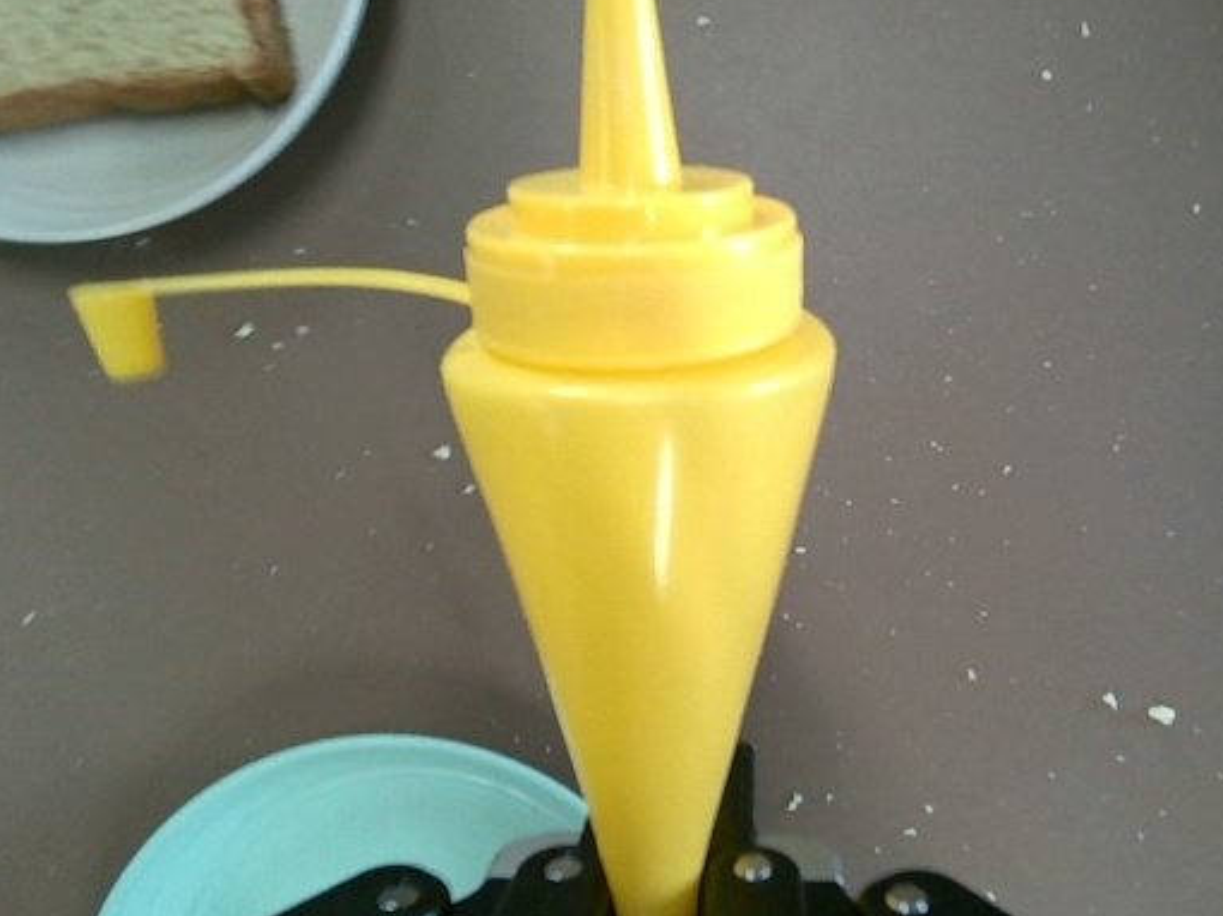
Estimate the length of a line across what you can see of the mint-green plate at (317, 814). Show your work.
Real span ≈ 13.7 cm
Opposite edges: (104, 904), (538, 774)
Span in the image = √((538 - 104)² + (904 - 774)²) = 453 px
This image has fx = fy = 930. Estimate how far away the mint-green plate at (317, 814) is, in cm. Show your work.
Distance = focal length × real span / span in the image = 930 × 13.7 / 453 = 28.1 cm
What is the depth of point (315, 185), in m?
0.298
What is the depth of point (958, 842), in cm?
30.2
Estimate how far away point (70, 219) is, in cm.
27.8
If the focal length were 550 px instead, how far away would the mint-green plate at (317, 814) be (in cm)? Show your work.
Distance = focal length × real span / span in the image = 550 × 13.7 / 453 = 16.6 cm
